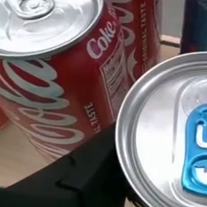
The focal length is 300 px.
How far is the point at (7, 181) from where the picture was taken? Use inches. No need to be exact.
I'd say 8 in.
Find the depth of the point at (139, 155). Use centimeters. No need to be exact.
It's 8 cm away.
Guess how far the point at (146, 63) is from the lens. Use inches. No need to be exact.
It's roughly 8 in from the lens.
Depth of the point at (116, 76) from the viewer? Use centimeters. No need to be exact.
The depth is 14 cm.
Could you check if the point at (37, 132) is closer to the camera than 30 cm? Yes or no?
yes
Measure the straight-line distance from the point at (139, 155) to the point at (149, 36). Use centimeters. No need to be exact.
Best guess: 13 cm.
